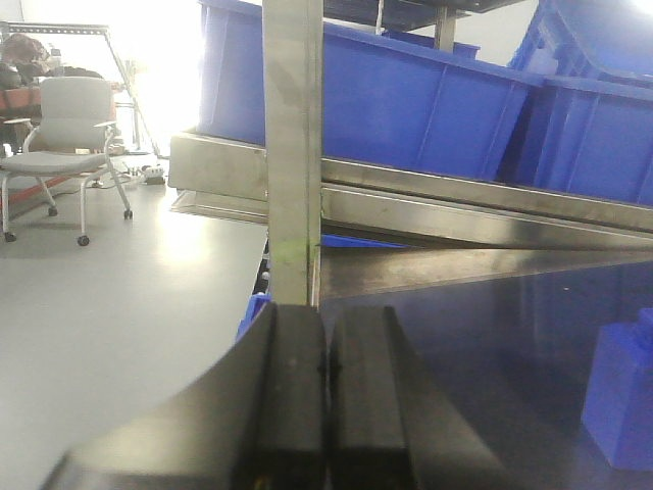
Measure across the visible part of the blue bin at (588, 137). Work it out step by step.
True span: about 14.5 cm
Opposite edges: (580, 193), (597, 81)
Span in pixels = sqrt((597 - 580)^2 + (193 - 81)^2) = 113 px
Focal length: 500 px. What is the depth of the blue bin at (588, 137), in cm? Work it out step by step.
Distance from the camera = focal length * true span / span in pixels = 500 * 14.5 / 113 = 64.2 cm
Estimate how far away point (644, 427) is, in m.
0.28
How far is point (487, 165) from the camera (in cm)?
72.7
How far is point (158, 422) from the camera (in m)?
0.07
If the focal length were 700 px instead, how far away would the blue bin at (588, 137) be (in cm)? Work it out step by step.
Distance from the camera = focal length * true span / span in pixels = 700 * 14.5 / 113 = 89.8 cm
